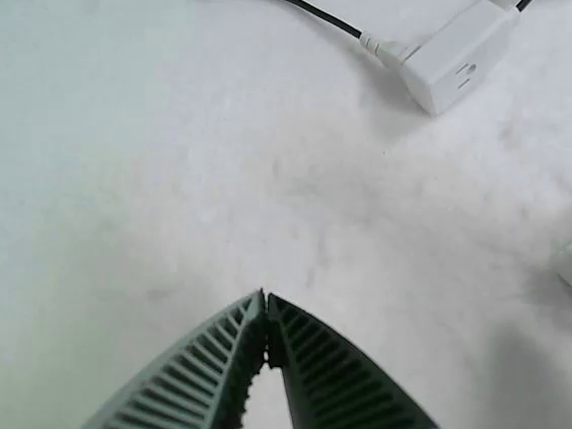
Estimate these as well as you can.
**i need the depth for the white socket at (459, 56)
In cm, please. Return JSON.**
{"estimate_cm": 18.4}

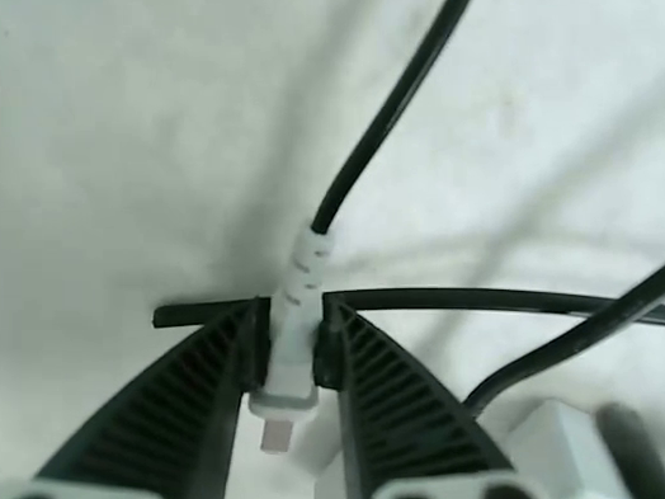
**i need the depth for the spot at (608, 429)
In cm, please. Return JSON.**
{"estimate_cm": 16.4}

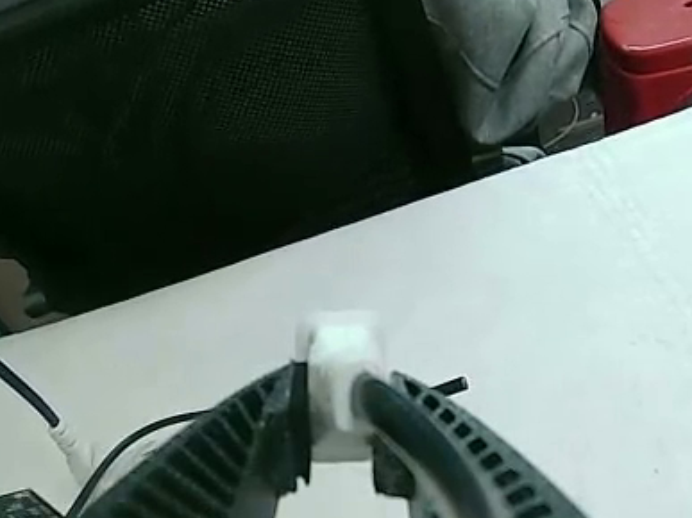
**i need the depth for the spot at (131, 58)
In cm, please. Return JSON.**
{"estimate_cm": 51.3}

